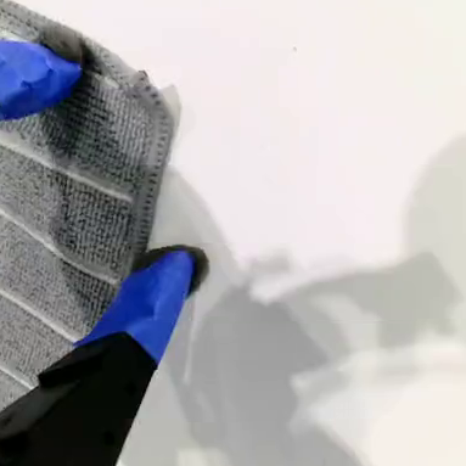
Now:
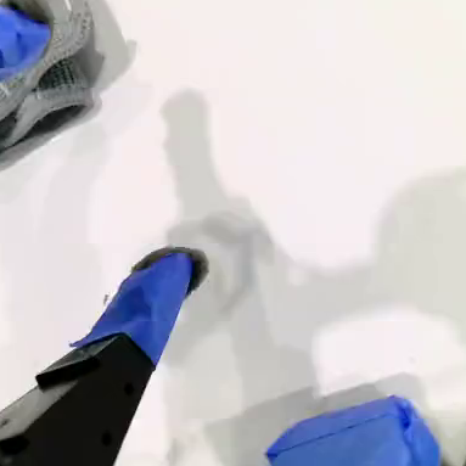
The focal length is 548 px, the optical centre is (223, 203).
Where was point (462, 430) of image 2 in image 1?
out of view
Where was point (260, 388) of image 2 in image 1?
out of view
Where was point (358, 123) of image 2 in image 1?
out of view
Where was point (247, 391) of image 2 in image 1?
out of view
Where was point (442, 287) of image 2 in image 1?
out of view
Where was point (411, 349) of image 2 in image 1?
out of view
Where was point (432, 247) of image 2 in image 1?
out of view
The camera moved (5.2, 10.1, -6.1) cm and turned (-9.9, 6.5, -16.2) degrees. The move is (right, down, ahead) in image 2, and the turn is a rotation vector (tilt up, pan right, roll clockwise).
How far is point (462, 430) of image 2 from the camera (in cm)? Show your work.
In image 1: out of view, so can't triangulate
Estimated depth ≈ 16.8 cm
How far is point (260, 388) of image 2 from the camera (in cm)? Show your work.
In image 1: out of view, so can't triangulate
Estimated depth ≈ 18.8 cm
